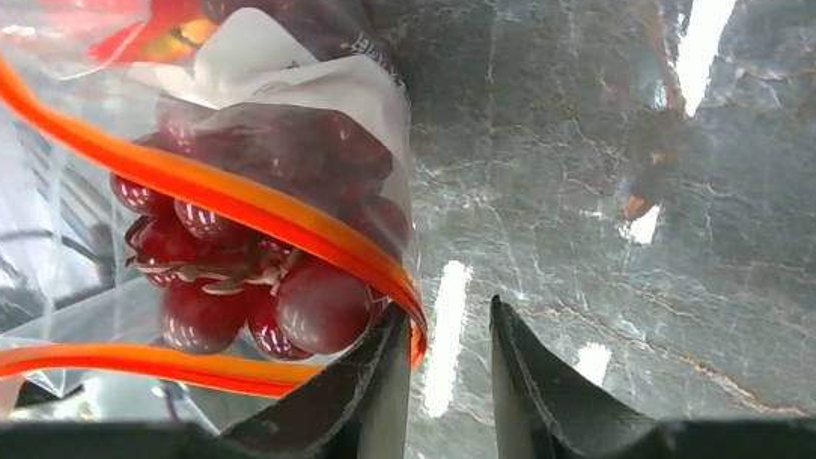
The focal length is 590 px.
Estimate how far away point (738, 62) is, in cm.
14.1
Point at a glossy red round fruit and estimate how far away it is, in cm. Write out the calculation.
Location: (271, 342)
Endpoints: (254, 305), (291, 360)
Span in the image = sqrt((291 - 254)^2 + (360 - 305)^2) = 66 px
Physical span ≈ 1.6 cm
Depth = focal length * physical span / span in the image = 590 * 1.6 / 66 = 14.3 cm
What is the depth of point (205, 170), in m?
0.114
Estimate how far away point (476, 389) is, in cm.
24.7
